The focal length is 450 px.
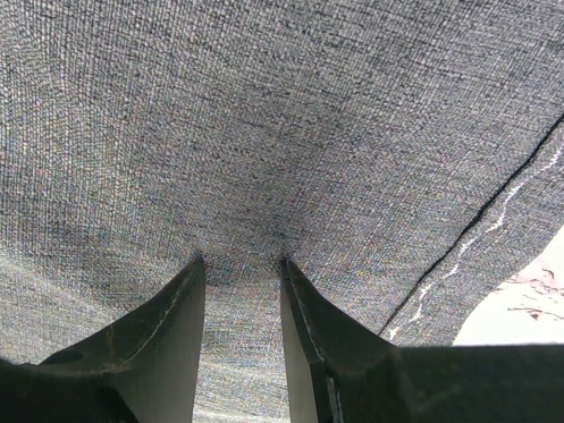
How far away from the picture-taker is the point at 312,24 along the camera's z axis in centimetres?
10.0

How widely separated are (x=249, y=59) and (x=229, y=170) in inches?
1.27

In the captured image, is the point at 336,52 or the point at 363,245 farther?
the point at 363,245

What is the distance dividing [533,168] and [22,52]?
5.38 inches

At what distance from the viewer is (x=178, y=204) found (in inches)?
5.19

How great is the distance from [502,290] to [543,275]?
14mm

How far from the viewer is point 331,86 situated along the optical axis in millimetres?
109

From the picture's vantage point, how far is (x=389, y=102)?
0.369 ft

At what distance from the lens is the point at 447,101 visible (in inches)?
4.46

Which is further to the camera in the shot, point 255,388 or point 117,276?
point 255,388

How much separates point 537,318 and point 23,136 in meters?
0.19

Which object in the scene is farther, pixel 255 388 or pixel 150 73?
pixel 255 388

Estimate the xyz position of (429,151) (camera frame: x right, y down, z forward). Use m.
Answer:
(0.040, -0.016, 0.123)

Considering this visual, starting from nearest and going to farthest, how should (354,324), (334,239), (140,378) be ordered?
(140,378), (354,324), (334,239)

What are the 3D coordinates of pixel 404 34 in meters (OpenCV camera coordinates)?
(0.028, -0.040, 0.102)

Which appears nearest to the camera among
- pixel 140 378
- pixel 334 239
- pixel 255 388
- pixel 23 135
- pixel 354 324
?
pixel 140 378

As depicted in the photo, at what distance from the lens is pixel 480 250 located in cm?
14.8

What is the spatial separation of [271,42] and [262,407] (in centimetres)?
17.6

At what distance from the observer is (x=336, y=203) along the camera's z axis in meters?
0.13

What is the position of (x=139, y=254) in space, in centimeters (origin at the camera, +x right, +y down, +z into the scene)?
(-4.7, 1.4, 14.5)

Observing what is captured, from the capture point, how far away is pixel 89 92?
0.352 ft

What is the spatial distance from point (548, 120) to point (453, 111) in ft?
0.09

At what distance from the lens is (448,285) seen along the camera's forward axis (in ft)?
0.52
